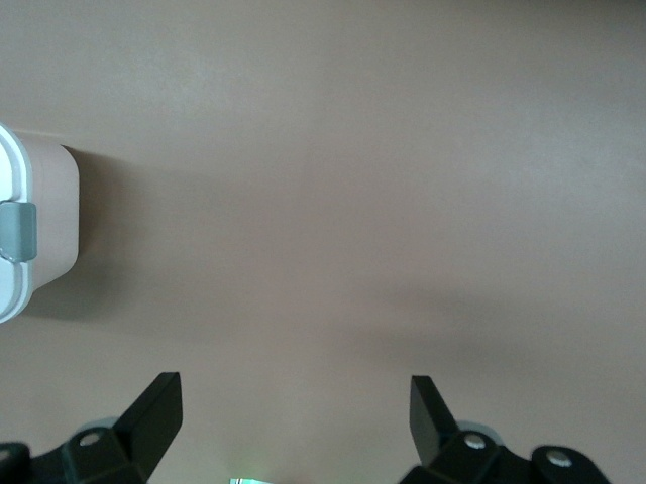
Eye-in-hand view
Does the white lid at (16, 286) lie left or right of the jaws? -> Left, as far as I can tell.
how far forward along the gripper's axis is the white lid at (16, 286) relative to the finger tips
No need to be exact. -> Around 10in to go.
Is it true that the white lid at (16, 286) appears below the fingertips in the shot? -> No.
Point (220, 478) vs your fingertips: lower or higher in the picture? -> Point (220, 478) is lower in the picture.
